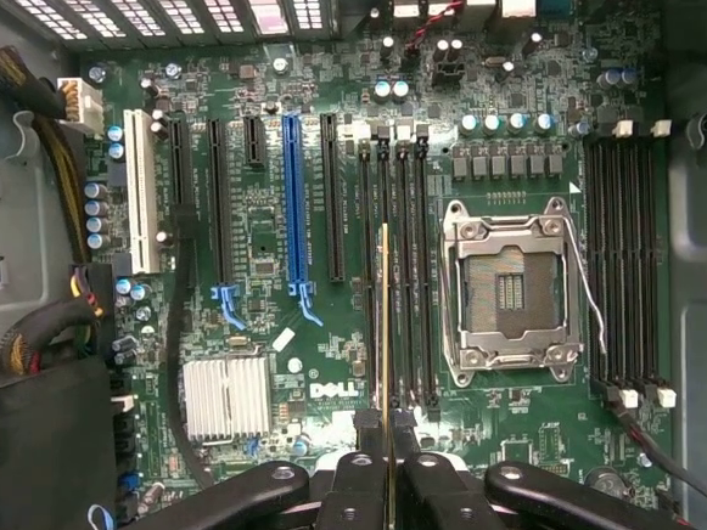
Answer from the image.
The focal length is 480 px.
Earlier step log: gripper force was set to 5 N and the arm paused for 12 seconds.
Report the depth value at point x=425, y=495. In mm, please. Leave out the unit.
93

Does the silver heatsink @ x=226, y=400 sit beyond the 590 mm mark from the camera?
No.

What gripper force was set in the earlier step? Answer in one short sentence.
The gripper force was set to 5 N.

Distance of the green motherboard @ x=279, y=241 from the lens in mm? Leave out the unit.
266

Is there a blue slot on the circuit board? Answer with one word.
Yes

How far is the empty processor socket @ x=511, y=291 from where the picture was taken in mm? Leave out the unit.
263

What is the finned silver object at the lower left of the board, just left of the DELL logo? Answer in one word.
Heatsink

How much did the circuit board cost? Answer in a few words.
Can't tell from the photo.

